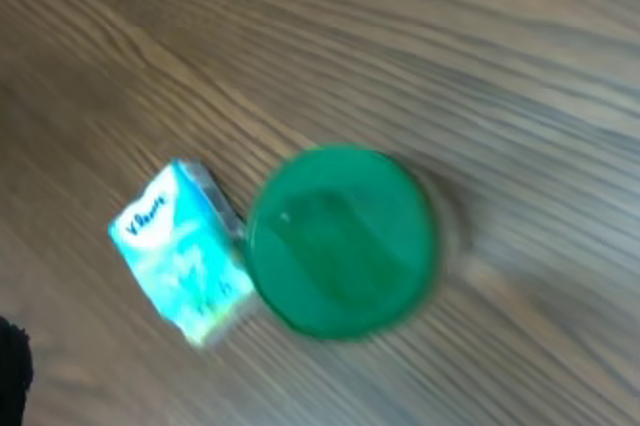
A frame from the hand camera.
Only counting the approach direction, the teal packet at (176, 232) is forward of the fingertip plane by 17.0 cm.
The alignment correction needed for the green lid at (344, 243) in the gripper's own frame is 0.2 cm left and 5.1 cm down.
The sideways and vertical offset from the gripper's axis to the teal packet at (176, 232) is 8.1 cm left and 9.4 cm down.
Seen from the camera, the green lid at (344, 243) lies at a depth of 20.8 cm.
